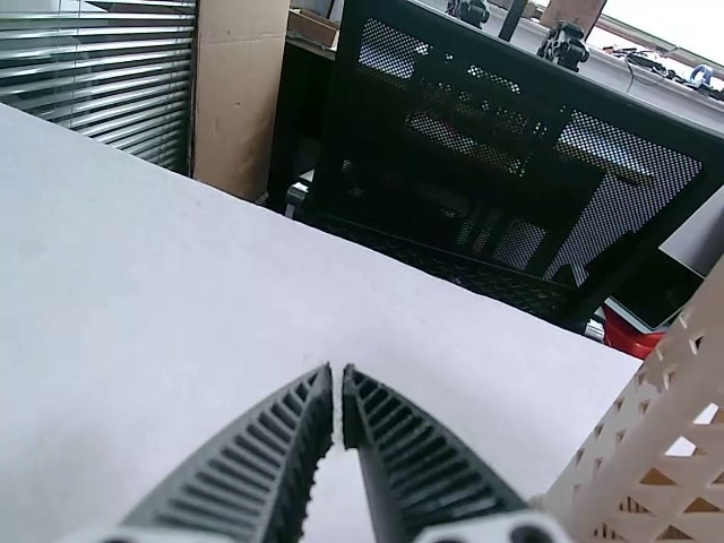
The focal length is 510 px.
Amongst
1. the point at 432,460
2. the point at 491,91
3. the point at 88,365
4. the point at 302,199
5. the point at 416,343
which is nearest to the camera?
the point at 432,460

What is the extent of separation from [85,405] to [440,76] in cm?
44.0

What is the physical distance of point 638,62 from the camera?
1786 mm

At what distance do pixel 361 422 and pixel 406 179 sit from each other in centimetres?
52.5

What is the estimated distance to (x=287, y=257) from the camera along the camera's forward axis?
36.6 centimetres

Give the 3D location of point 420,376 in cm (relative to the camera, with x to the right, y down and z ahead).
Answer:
(3.4, 6.2, 31.0)

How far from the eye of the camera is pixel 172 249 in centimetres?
32.9

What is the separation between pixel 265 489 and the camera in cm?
9.3

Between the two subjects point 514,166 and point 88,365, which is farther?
point 514,166

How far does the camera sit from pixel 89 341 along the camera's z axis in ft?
0.816

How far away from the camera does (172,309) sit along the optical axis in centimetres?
28.5

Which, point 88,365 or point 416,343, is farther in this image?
point 416,343

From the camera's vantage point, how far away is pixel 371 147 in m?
0.618

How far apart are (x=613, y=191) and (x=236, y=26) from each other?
750mm

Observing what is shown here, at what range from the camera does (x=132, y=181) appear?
0.376 meters

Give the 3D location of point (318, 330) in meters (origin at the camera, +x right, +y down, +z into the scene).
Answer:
(-0.028, 0.035, 0.312)

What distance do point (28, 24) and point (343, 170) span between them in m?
0.390

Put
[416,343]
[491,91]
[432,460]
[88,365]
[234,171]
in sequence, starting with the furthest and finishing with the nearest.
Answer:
1. [234,171]
2. [491,91]
3. [416,343]
4. [88,365]
5. [432,460]

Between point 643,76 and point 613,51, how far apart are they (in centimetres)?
13.3

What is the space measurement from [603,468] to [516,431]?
0.108 meters

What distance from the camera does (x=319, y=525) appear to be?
0.210 meters

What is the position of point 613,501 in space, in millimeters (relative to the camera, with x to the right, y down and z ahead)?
(91, 83, 187)

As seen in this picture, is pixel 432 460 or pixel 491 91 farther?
pixel 491 91
